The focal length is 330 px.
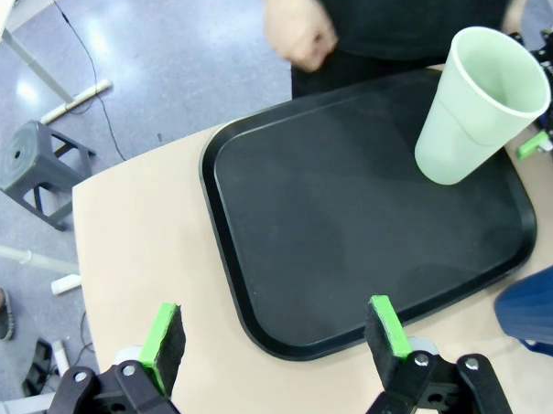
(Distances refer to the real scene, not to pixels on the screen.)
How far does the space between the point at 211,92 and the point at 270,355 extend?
139.2 cm

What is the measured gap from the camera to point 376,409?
74mm

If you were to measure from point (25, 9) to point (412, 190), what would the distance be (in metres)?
3.580

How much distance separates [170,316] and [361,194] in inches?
10.14

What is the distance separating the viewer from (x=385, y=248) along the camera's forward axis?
31.7 cm

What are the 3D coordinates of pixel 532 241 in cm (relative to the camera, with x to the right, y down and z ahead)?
(28.5, 3.6, 29.0)

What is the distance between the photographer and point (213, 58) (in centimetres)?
154.1

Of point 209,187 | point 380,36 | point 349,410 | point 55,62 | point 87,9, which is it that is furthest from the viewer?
point 87,9

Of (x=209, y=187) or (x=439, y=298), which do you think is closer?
(x=439, y=298)

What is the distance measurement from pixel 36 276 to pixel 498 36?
5.768ft

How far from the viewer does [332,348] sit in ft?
0.921

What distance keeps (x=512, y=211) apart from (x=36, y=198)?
5.552 feet

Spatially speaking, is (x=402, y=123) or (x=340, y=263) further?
(x=402, y=123)

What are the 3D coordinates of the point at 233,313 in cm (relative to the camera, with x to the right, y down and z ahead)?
(-4.3, 10.5, 31.6)

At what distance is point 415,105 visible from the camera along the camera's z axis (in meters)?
0.363

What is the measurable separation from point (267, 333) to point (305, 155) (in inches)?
7.42

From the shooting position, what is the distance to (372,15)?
0.361 m

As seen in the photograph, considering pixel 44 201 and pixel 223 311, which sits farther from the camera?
pixel 44 201

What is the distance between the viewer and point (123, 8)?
1782mm

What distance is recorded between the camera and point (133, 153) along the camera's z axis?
4.675 ft

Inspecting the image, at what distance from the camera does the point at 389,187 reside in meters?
0.336

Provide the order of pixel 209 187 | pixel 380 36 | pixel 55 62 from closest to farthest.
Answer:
pixel 209 187 → pixel 380 36 → pixel 55 62

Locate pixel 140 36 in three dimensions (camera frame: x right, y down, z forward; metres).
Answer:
(-0.797, -1.015, 1.664)
